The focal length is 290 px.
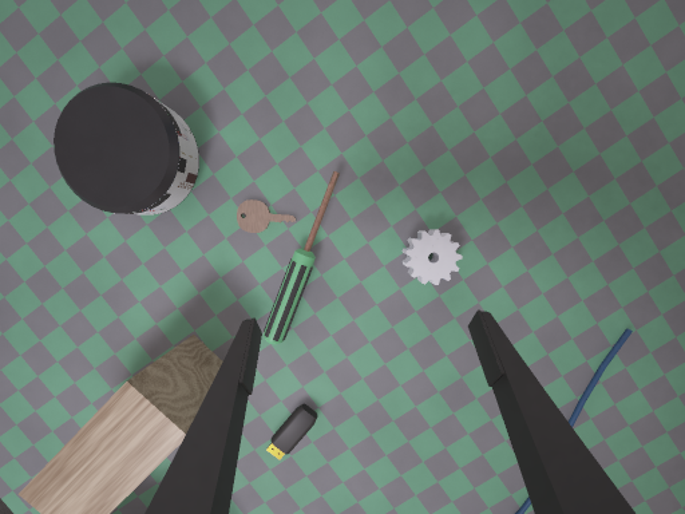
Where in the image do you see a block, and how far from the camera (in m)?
(127, 435), 0.172 m

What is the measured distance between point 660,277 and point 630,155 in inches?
3.84

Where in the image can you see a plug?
(292,431)

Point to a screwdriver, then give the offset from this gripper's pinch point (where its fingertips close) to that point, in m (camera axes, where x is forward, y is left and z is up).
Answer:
(296, 279), offset (0.085, 0.045, 0.013)

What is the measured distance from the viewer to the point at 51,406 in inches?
9.89

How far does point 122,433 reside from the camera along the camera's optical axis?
0.172 m

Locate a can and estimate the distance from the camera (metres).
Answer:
(125, 150), 0.193 metres

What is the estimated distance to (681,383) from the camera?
0.779 ft

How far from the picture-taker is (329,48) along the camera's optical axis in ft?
0.710

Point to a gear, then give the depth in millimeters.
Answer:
(439, 259), 216 millimeters

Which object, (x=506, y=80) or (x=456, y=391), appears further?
(x=456, y=391)

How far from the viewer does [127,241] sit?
0.770 ft

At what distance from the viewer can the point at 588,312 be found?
0.233 metres

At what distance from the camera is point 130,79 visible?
8.73 inches

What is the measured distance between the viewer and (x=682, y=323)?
0.232 meters

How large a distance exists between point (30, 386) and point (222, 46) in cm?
32.0

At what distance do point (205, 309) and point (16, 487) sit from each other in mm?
240

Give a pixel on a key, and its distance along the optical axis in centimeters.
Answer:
[258, 216], 22.8 centimeters

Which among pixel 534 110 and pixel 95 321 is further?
pixel 95 321

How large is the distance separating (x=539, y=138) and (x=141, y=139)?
0.281 meters

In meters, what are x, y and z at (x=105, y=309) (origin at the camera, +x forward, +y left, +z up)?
(0.241, 0.195, -0.043)

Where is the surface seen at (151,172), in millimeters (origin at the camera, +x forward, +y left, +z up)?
(194, 126, 56)
